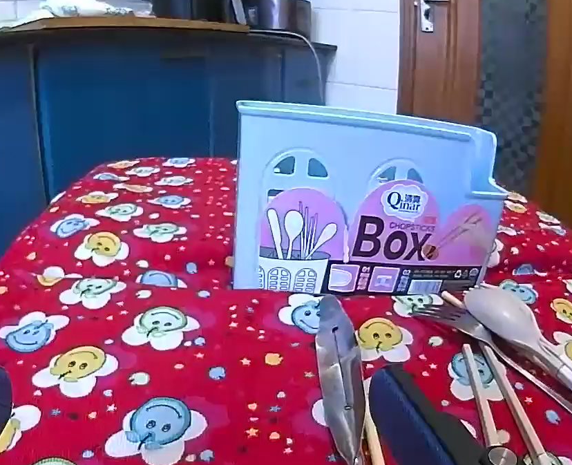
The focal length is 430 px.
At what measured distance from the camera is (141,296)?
0.244 meters

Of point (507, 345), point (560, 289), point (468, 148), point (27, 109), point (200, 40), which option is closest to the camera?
point (507, 345)

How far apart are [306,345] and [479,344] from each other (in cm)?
10.0

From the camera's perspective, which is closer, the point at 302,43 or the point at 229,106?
the point at 229,106

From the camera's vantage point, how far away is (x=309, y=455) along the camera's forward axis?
153mm

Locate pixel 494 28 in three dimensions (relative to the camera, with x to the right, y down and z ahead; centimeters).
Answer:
(76.4, -69.3, 124.6)

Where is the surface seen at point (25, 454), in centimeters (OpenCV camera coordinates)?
(-9.8, 8.9, 12.8)

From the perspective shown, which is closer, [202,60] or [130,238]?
[130,238]

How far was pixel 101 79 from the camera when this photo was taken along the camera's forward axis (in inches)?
26.43

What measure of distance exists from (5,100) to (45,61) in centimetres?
9.5

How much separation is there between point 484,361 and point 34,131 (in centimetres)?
66.4

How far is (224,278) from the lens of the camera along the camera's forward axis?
0.994 ft

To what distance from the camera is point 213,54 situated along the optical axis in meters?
0.941

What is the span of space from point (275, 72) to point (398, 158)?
1084 mm

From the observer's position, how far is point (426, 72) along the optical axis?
4.588 ft

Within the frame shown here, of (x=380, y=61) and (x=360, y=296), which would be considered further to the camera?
(x=380, y=61)

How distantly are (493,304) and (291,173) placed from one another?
5.57 inches

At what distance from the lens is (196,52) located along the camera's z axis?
0.885 metres

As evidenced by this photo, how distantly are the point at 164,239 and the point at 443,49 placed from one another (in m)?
1.384

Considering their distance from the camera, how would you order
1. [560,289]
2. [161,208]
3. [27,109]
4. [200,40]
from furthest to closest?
[200,40], [27,109], [161,208], [560,289]

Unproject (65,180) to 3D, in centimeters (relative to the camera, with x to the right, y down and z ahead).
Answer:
(-37.1, -9.2, 65.6)

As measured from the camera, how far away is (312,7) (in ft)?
5.004

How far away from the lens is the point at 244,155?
242 mm
